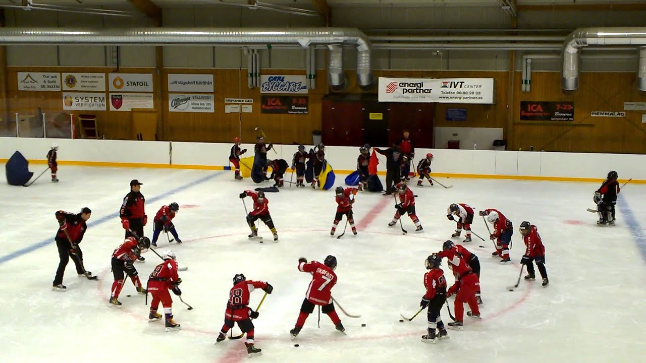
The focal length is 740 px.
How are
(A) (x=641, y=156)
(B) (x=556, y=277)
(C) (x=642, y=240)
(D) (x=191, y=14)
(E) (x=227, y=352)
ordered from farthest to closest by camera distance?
(D) (x=191, y=14) → (A) (x=641, y=156) → (C) (x=642, y=240) → (B) (x=556, y=277) → (E) (x=227, y=352)

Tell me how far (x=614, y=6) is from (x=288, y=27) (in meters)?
9.57

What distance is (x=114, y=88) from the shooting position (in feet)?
82.8

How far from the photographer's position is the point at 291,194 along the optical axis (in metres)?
17.2

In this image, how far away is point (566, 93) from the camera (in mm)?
21359

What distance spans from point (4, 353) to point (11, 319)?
1.09m

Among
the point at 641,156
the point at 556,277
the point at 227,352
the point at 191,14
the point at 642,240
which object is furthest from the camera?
the point at 191,14

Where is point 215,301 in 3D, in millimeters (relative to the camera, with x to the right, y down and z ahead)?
(-1332, 1488, 9086)

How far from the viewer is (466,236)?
41.0 feet

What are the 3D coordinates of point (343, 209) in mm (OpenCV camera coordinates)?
(339, 473, 12203)

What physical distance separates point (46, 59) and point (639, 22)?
758 inches

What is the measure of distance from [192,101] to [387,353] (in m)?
18.7

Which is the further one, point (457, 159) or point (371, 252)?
point (457, 159)

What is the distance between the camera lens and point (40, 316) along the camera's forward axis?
8.55m

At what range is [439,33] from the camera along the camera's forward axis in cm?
2270

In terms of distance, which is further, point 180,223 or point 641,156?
point 641,156

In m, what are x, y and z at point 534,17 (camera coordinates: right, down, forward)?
(6.42, -4.98, 22.28)

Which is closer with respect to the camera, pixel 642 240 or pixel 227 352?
pixel 227 352

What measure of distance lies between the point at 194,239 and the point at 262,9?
12.9 m

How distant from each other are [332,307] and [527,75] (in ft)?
54.1

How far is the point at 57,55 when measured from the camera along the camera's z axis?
25375 mm

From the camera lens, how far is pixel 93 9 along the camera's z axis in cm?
2284

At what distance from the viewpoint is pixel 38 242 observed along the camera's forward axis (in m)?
12.2
